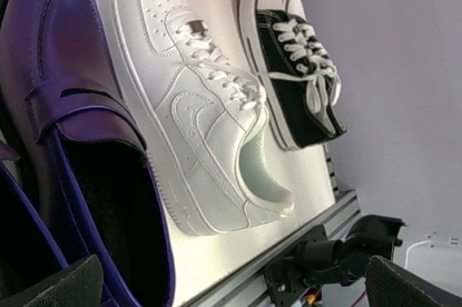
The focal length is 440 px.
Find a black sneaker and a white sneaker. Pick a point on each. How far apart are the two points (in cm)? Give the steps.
Black sneaker: pixel (294, 82), depth ≈ 62.7 cm
White sneaker: pixel (198, 109), depth ≈ 39.1 cm
Gap across the image ≈ 14.6 cm
Depth gap = 62.7 - 39.1 = 23.6 cm
Straight-line distance = sqrt(gap across the image^2 + depth gap^2) = sqrt(14.6^2 + 23.6^2) = 27.8 cm
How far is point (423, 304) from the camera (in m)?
0.101
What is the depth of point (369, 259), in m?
0.551
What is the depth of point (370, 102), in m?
0.855
